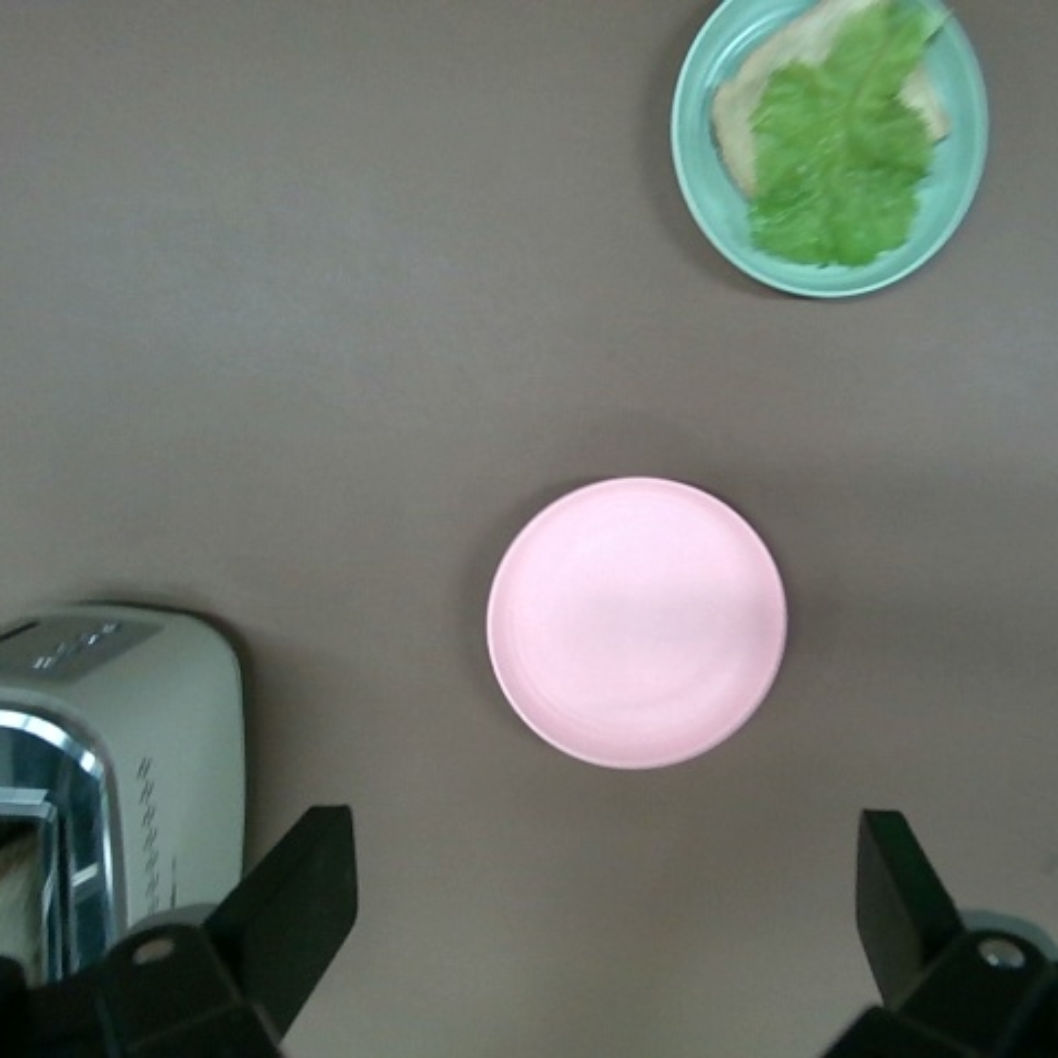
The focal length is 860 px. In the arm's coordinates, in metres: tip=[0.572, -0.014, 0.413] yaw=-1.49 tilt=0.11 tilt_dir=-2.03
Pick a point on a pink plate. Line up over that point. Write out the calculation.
Pink plate: pixel (635, 618)
Going straight down, the gripper lands at: (587, 543)
Offset right in the picture ≈ 0.032 m
Offset up in the picture ≈ -0.054 m
Picture right, in the arm's axes = (cos(yaw), sin(yaw)) = (cos(-1.49), sin(-1.49)) = (0.081, -0.997)
Picture up, in the arm's axes = (-sin(yaw), cos(yaw)) = (0.997, 0.081)
Move = offset right · picture right + offset up · picture up = 0.032 · (0.081, -0.997) + (-0.054) · (0.997, 0.081) = (-0.051, -0.036) m
Target = tip + move = (0.572, -0.014) + (-0.051, -0.036) = (0.521, -0.050) m
Length of the move = √((-0.051)² + (-0.036)²) = 0.062 m
Lined up already (within 0.02 m)? 0.062 ≥ 0.02, so no
